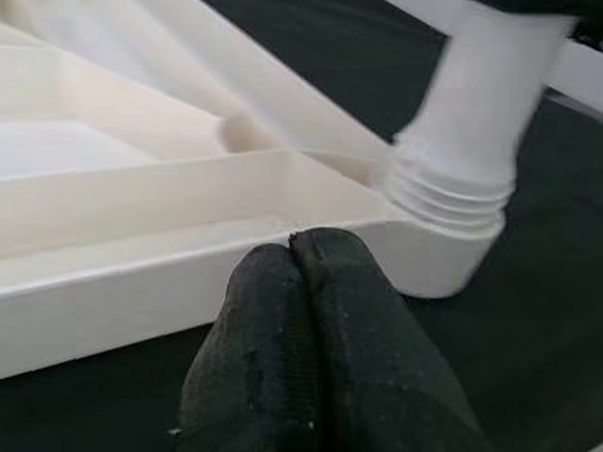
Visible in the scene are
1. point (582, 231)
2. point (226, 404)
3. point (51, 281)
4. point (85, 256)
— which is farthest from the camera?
point (582, 231)

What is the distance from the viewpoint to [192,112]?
260 mm

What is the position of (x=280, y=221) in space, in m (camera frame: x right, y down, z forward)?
(-0.011, -0.002, 0.248)

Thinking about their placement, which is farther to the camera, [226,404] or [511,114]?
[511,114]

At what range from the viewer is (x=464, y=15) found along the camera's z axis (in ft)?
0.646

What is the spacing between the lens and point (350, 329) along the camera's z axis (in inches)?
2.71

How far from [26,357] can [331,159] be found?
147mm

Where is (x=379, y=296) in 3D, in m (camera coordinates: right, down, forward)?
(0.010, 0.009, 0.076)

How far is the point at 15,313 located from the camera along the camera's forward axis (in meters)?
0.151

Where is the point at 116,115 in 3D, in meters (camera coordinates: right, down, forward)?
(-0.094, -0.055, 0.273)

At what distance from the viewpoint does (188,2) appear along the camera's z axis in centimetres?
38.9

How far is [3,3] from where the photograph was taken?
0.343 m

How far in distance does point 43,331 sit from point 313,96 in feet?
0.608

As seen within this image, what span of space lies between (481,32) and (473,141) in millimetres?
41

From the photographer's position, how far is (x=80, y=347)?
0.167 meters

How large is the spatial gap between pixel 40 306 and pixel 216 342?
0.335 feet

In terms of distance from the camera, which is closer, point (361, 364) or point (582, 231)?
point (361, 364)

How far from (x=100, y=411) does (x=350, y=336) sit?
0.116m

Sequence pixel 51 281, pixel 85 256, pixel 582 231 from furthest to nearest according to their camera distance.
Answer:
pixel 582 231
pixel 85 256
pixel 51 281

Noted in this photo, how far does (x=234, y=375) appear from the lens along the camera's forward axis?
0.214ft

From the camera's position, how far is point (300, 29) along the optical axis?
0.520 meters

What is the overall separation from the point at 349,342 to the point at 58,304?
0.118 metres

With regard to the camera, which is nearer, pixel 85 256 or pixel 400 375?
pixel 400 375
